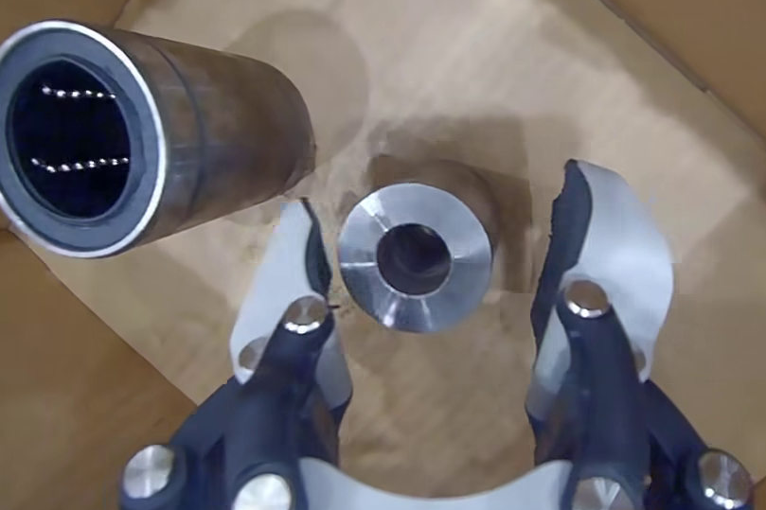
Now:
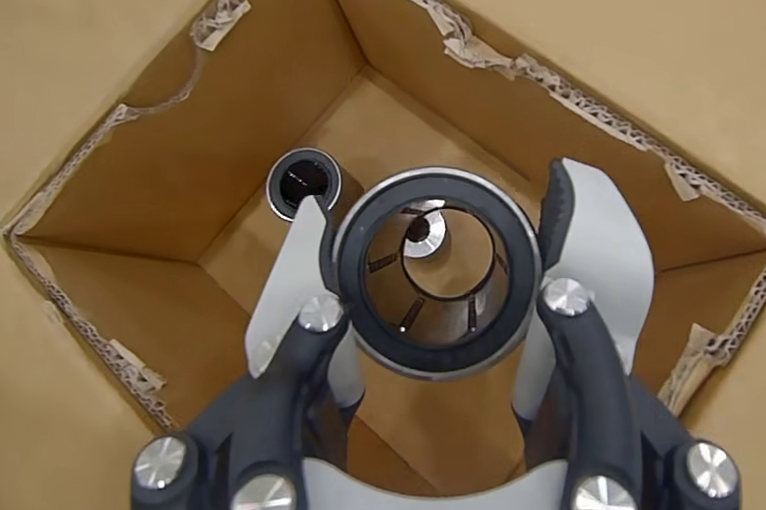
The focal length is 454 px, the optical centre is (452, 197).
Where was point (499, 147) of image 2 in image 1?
[655, 5]
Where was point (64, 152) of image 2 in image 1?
out of view
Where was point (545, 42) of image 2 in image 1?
out of view
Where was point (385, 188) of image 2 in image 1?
moved
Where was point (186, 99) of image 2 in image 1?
out of view
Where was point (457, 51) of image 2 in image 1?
out of view
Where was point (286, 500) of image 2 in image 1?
on the gripper
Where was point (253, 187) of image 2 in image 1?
hidden
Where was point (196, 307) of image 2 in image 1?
out of view
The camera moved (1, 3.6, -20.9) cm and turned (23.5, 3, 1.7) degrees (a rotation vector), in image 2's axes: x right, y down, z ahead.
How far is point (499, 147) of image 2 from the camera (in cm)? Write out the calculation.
Same point in image 1: (655, 5)
Lens distortion: small
With the camera's turn undone = (655, 5) rotated by (-23.5, -3, -1.7) degrees = (609, 198)
Shift in x = 609 − 499 = 110 px
Pixels from centre = 609 − 452 = 157 px
Depth = (focal length × move right − pixels from centre × move ahead) / shift = (454 × 1 − 157 × (-20.9)) / 110 = (454 − (-3281.3)) / 110 = 3735.3 / 110 = 34.0 cm
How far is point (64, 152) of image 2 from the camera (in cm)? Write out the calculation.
Same point in image 1: out of view, so can't triangulate
Estimated depth ≈ 21.8 cm
